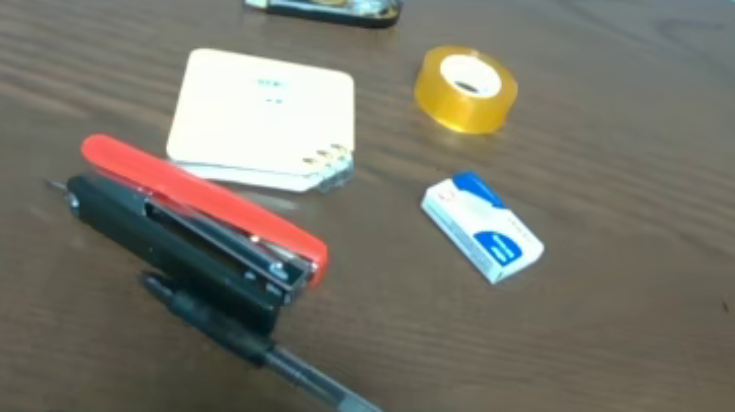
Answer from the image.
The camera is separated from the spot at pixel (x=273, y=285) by 0.244 m.
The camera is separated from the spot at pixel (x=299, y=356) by 0.246 m.
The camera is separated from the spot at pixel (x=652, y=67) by 0.470 m.
